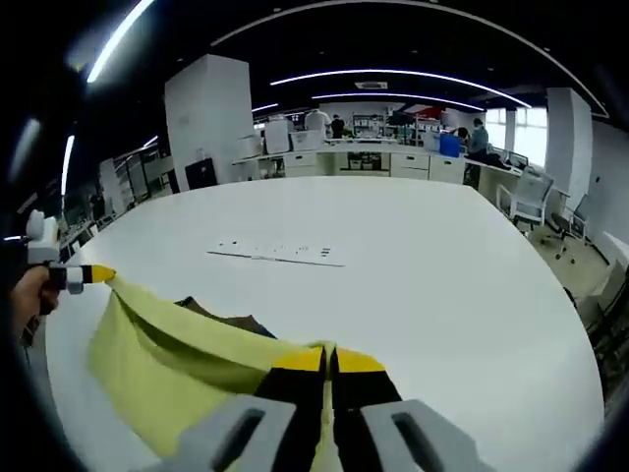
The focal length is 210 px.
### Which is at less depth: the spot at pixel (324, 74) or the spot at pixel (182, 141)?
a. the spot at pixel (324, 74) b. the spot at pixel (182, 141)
b

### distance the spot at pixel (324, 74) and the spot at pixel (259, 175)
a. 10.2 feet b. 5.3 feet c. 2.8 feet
a

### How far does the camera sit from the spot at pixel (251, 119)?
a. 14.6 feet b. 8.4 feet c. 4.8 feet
b

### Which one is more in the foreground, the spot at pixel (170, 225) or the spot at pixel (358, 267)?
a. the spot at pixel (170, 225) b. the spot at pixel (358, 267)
b

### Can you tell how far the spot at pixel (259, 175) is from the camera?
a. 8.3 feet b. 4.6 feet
a

